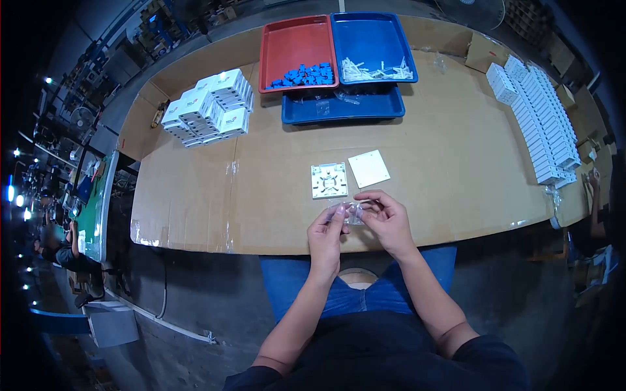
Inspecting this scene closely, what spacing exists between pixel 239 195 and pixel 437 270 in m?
0.58

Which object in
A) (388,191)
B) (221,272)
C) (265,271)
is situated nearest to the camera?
(388,191)

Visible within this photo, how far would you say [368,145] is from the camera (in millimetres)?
524

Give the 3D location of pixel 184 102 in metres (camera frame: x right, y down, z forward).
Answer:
(-0.404, -0.296, 0.454)

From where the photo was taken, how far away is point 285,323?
0.34m

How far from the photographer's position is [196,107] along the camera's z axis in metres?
0.44

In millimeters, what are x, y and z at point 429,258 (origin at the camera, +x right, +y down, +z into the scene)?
(290, 151, 453)

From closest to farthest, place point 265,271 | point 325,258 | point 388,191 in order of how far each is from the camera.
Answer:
point 325,258, point 388,191, point 265,271

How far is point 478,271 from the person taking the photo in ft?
3.34

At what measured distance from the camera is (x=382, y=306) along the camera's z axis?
0.41 m

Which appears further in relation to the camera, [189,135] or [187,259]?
[187,259]

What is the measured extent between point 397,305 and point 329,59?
0.72m

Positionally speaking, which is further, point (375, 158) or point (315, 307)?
point (375, 158)

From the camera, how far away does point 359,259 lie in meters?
1.17

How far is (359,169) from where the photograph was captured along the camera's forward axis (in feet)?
1.65

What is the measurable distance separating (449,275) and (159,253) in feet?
6.42

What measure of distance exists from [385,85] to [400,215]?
45.8 centimetres

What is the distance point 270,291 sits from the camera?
1.690ft

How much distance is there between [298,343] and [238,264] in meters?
0.97

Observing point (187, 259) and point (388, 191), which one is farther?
point (187, 259)

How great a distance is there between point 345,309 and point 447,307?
0.24m

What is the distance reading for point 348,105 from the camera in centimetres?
55.0

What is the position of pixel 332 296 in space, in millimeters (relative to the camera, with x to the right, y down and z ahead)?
(36, 242, 469)
